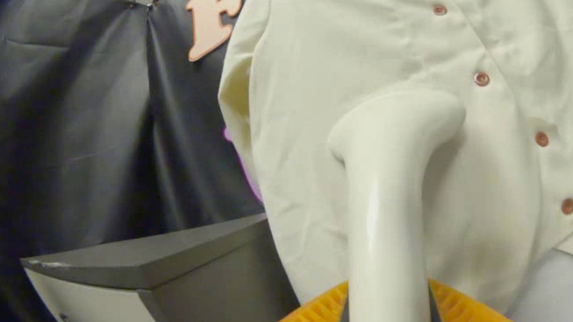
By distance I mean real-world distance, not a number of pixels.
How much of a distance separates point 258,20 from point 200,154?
530mm

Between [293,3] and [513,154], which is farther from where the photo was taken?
[293,3]

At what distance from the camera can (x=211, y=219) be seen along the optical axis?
0.762 meters

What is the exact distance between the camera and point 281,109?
0.887 feet

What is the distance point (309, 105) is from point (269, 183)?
88 millimetres

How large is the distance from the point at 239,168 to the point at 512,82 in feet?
2.125

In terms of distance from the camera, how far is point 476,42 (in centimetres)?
20.8

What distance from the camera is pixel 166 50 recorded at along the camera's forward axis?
0.835 m

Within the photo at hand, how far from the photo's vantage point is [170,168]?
75.0 cm

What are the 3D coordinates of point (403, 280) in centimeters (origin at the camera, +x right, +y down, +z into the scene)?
(4.3, 5.6, 10.0)

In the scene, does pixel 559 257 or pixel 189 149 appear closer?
pixel 559 257

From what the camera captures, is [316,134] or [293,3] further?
[293,3]

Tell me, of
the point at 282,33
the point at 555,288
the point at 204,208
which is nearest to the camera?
the point at 555,288

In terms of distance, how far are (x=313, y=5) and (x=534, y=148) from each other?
28.7 centimetres

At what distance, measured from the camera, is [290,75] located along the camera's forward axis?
0.898ft

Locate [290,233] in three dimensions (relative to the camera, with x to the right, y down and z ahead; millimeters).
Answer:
(1, 70, 239)

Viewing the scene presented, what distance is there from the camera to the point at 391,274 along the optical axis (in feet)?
0.337

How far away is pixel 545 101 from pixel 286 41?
0.271 meters

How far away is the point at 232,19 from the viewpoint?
738 mm

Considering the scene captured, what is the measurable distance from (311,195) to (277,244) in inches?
2.32

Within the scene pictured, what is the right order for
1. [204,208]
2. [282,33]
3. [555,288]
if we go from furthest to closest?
[204,208]
[282,33]
[555,288]

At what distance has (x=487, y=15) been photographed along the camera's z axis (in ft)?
0.684

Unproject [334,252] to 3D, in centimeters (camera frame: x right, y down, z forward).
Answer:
(3.5, 8.4, 21.8)
